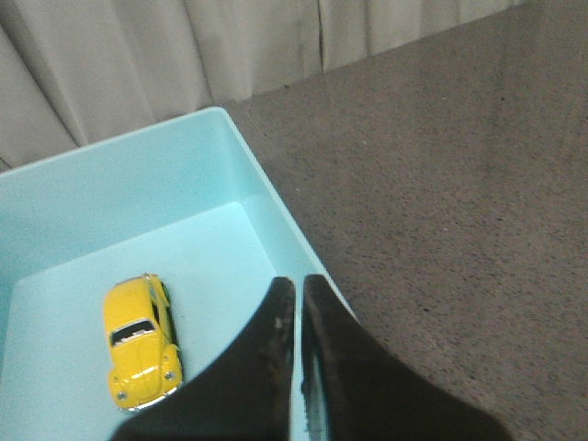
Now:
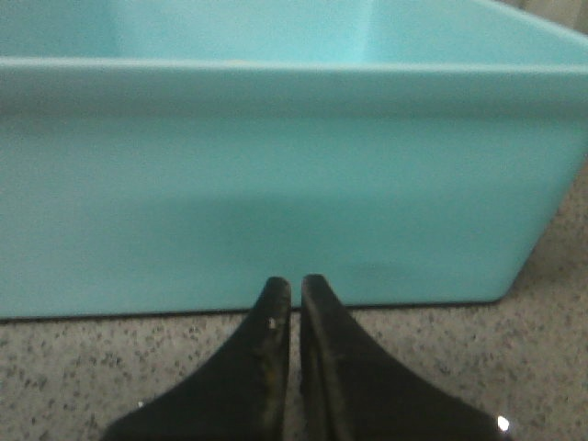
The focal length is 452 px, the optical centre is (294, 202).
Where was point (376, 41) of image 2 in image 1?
[244, 192]
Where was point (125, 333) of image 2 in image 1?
out of view
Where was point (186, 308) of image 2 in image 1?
out of view
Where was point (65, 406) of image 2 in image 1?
out of view
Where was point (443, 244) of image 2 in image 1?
out of view
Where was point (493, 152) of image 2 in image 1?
out of view
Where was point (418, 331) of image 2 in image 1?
out of view
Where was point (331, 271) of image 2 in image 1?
out of view
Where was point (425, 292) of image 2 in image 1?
out of view
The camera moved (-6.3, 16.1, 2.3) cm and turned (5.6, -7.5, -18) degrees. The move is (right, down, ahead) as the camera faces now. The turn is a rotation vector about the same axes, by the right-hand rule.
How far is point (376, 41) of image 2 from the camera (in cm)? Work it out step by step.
In image 1: (244, 192)
Lens distortion: small
With the camera's turn undone = (244, 192) rotated by (-5.6, 7.5, 18) degrees = (301, 230)
Parallax in y = 230 - 41 = 189 px
Pixels from centre = 230 - 202 = 28 px
Depth = (focal length × move down - pixels from centre × move ahead) / parallax = (452 × 16.1 - 28 × 2.3) / 189 = (7277.2 - 64.4) / 189 = 7212.8 / 189 = 38.2 cm
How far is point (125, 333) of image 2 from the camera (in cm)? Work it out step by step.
In image 1: out of view, so can't triangulate
Depth by eye ≈ 17.1 cm
